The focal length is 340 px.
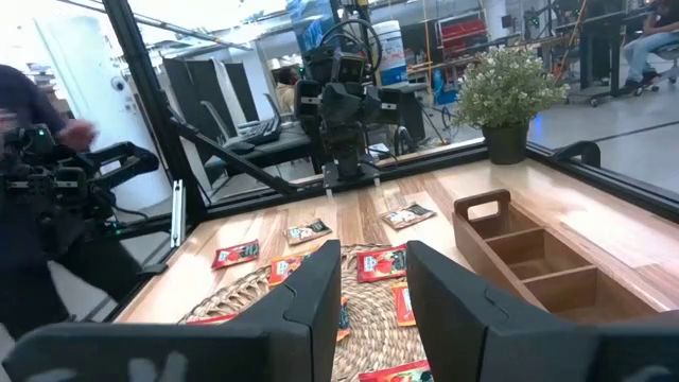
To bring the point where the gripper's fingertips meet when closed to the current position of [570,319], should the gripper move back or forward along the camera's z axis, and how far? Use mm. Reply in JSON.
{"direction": "forward", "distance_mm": 184}

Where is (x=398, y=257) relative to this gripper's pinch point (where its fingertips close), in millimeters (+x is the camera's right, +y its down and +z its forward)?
(63, 66, 341)

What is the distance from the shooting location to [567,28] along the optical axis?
403.5cm

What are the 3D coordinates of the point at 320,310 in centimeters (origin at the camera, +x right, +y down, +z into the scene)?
(-0.4, 2.3, 6.7)

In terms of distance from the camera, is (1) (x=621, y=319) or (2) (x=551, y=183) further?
(2) (x=551, y=183)

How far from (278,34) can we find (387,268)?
4.467 m

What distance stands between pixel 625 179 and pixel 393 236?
339 mm

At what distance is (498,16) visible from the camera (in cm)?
416.6

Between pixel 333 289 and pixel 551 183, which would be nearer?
pixel 333 289

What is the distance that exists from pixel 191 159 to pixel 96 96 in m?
4.058

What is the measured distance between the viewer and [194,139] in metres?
0.727

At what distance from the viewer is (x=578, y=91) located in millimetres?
4207

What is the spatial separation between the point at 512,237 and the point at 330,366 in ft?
1.122

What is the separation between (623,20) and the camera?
384.6 cm

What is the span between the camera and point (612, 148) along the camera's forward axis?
2.927 metres

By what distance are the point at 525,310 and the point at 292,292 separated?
0.147 ft

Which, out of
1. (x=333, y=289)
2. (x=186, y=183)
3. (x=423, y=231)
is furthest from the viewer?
(x=186, y=183)

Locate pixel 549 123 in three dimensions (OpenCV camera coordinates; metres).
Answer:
(2.402, -0.799, 3.976)

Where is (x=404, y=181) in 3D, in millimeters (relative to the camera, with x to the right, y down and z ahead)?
(133, -22, 734)

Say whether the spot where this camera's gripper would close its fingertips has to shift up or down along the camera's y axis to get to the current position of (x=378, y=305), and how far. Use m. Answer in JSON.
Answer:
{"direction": "down", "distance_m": 0.104}

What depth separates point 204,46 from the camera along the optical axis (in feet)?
13.475

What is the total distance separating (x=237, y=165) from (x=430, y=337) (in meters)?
0.719

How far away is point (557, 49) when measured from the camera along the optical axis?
13.561ft

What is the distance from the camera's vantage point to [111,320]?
47.3 centimetres

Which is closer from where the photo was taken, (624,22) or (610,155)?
(610,155)

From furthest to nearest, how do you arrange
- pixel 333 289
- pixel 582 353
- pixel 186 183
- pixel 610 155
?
1. pixel 610 155
2. pixel 186 183
3. pixel 333 289
4. pixel 582 353

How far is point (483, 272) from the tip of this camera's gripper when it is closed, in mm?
306
